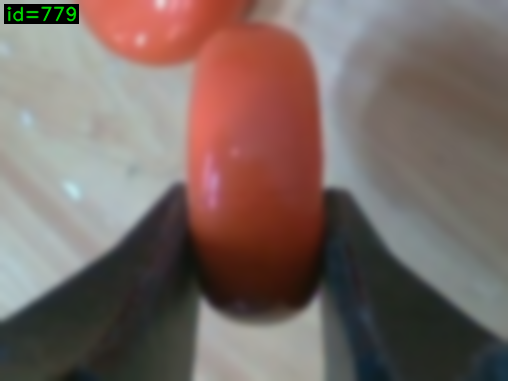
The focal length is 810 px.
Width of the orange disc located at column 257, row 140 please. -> 1.9 cm
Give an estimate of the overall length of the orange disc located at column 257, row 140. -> 4.5 cm
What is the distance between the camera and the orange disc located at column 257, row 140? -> 11.7 cm
